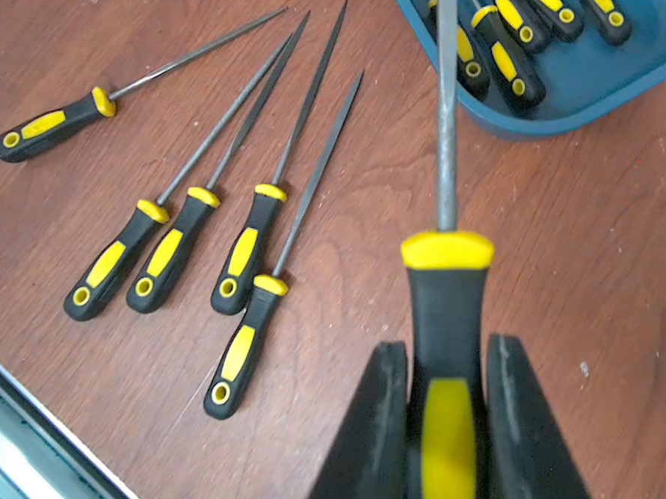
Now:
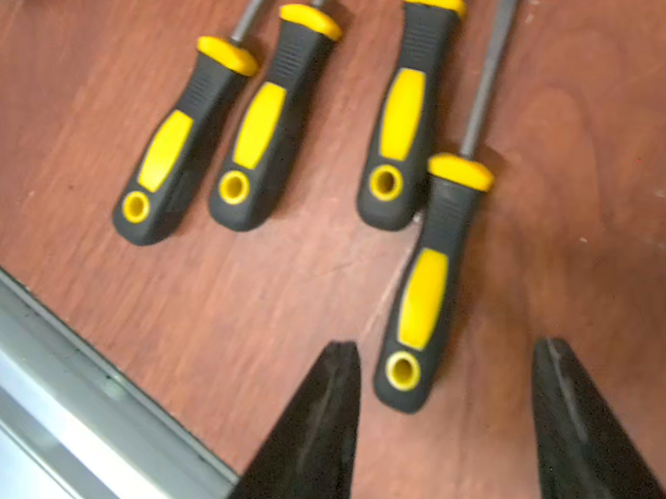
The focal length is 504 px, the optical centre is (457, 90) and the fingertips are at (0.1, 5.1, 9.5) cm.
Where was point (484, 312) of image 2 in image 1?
[274, 363]
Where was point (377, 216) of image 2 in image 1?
[221, 307]
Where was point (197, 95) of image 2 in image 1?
[131, 233]
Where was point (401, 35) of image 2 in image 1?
[251, 209]
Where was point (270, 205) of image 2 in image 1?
[162, 299]
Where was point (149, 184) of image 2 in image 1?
[92, 283]
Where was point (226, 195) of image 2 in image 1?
[139, 291]
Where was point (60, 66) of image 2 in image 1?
[42, 207]
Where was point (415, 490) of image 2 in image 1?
[219, 472]
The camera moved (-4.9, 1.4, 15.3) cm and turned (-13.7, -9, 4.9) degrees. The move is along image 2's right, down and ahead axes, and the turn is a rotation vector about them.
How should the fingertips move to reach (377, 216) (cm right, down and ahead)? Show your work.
In image 1: (221, 307)
Lens distortion: small, but non-square pixels can throw off triangulation
Depth ≈ 12.8 cm
Right of the camera ≈ -2.0 cm
Down from the camera ≈ 3.0 cm
Offset = (right, down, depth) − fingertips = (-2.0, 3.0, 12.8) − (0.1, 5.1, 9.5) = (-2.1, -2.1, 3.3) cm
Between the fingers? no
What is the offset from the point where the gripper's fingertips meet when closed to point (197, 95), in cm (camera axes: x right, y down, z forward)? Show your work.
In image 1: (131, 233)
Lens distortion: small, but non-square pixels can throw off triangulation
Depth ≈ 14.6 cm
Right of the camera = (x − centre x) × depth / focal length = (197 − 457) × 14.6 / 504 = -7.5 cm
Down from the camera = (y − centre y) × depth / focal length = (95 − 90) × 14.6 / 504 = 0.1 cm
Offset = (right, down, depth) − fingertips = (-7.5, 0.1, 14.6) − (0.1, 5.1, 9.5) = (-7.6, -5.0, 5.1) cm
Between the fingers? no
